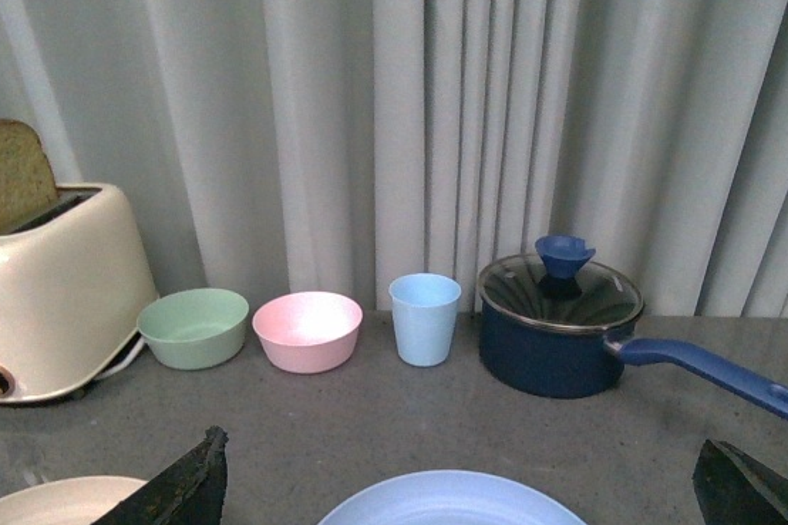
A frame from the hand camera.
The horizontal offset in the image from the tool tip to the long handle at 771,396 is 0.26 m right.
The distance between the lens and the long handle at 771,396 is 0.42 m.
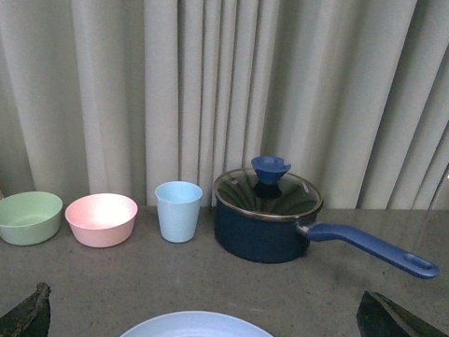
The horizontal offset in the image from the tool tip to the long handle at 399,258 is 0.26 m right.
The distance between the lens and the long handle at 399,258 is 0.43 m.
